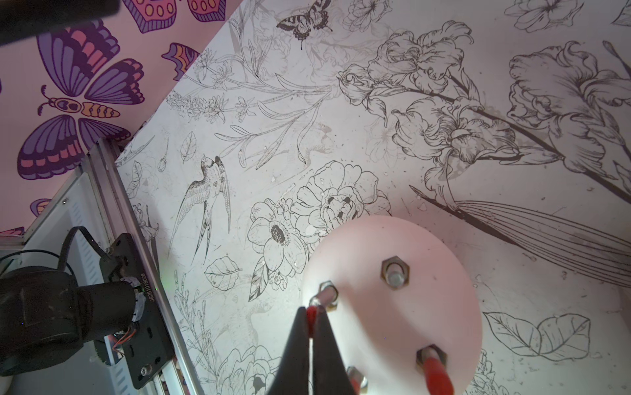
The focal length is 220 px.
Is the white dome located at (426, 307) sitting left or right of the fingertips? right
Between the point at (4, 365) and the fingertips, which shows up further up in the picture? the fingertips
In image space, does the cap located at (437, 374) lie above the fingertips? no
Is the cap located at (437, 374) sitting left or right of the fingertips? right
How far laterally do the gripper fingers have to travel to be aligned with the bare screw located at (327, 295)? right 9 mm
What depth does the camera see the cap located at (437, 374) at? about 92 mm
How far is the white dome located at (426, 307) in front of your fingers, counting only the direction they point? about 12 mm
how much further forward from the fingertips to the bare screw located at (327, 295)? about 22 mm
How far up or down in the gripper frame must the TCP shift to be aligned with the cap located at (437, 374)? down 15 mm
